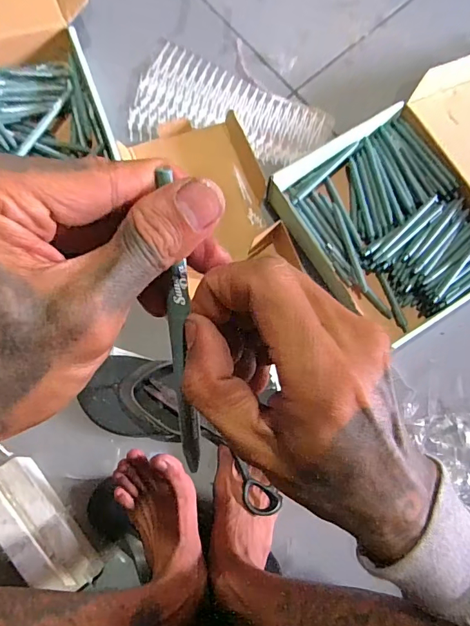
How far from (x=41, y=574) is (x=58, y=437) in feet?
0.587

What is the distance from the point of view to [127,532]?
0.545 metres

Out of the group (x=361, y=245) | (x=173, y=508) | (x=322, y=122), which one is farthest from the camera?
(x=322, y=122)

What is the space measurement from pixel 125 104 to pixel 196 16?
19.0cm

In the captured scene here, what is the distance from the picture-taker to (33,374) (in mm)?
144

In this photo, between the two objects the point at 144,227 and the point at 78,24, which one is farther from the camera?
the point at 78,24

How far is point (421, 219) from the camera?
677 millimetres

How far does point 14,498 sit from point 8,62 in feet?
1.989

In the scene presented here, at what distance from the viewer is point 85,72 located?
71.9 centimetres

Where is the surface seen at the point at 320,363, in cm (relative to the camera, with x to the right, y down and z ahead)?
(3.0, 1.9, 14.7)

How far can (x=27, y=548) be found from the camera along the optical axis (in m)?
0.500

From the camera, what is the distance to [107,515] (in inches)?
21.78

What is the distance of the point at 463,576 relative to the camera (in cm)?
18.0

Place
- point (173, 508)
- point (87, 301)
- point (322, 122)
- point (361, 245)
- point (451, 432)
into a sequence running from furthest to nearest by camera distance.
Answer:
point (322, 122) → point (361, 245) → point (451, 432) → point (173, 508) → point (87, 301)

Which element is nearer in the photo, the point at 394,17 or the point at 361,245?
the point at 361,245

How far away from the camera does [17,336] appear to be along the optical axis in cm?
14.0

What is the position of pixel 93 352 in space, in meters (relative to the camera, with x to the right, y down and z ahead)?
(-0.048, 0.016, 0.152)

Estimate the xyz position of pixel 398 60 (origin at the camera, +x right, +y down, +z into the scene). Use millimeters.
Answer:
(274, -397, 801)

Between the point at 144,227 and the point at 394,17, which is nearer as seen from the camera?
the point at 144,227

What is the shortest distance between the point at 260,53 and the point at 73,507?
74.4 cm

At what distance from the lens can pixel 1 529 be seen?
50.4 cm

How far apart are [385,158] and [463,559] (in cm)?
64.1

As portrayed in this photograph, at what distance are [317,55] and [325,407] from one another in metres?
0.792
